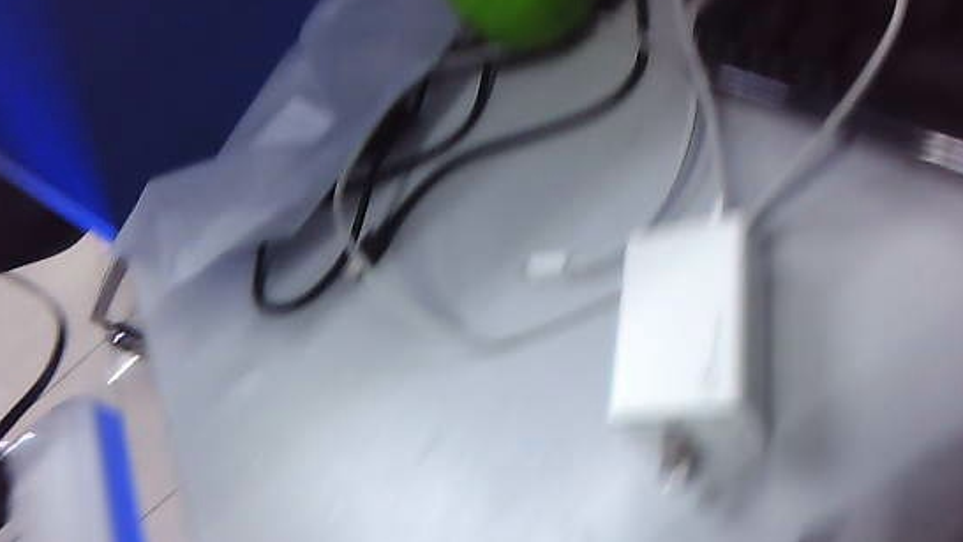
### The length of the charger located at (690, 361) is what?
0.084 metres.

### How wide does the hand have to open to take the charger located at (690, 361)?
I'd estimate 0.046 metres.

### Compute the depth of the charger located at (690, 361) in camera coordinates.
Approximately 0.244 metres.

